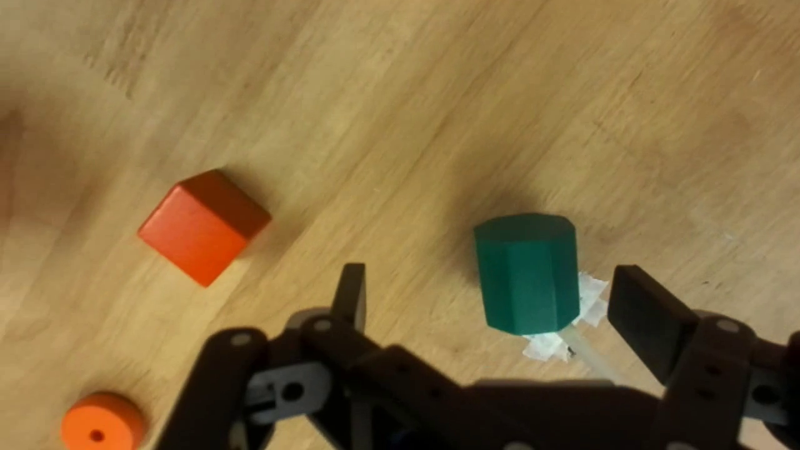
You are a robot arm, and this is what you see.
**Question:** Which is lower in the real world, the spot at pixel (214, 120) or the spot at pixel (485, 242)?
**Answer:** spot at pixel (214, 120)

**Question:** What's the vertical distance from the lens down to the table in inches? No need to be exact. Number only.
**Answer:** 8

